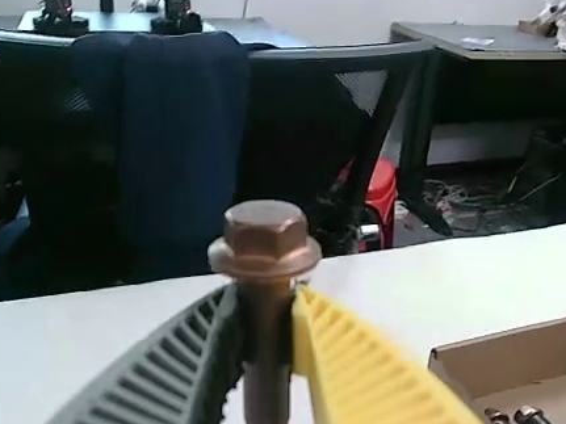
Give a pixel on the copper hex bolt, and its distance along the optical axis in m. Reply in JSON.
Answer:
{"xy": [261, 255], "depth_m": 0.118}

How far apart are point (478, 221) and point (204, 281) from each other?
2080 millimetres

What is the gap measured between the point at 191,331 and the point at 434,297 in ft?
1.507

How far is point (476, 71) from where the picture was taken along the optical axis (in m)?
2.385

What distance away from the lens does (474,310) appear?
0.522 meters

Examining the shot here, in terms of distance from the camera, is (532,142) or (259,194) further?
(532,142)

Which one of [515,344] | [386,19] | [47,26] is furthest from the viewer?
[386,19]

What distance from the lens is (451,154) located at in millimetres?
2681

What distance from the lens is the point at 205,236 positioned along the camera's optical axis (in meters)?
0.593

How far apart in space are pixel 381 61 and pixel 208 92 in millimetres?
232

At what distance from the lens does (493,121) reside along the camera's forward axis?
2.546m

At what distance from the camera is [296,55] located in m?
0.604

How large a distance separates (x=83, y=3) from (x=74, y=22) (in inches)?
33.06

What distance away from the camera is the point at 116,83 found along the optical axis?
53.6 centimetres

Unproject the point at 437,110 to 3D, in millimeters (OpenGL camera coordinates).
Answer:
(647, 421, -2437)

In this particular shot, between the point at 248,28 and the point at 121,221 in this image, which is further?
the point at 248,28

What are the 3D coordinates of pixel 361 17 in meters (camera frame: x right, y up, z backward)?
(0.308, 0.760, -2.270)

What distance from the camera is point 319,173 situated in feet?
2.659
